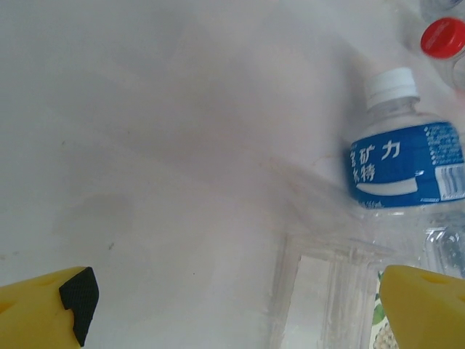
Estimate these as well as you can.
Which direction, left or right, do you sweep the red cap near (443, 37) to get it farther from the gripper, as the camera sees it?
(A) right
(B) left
A
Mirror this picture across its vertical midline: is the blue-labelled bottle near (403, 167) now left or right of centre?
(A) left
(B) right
A
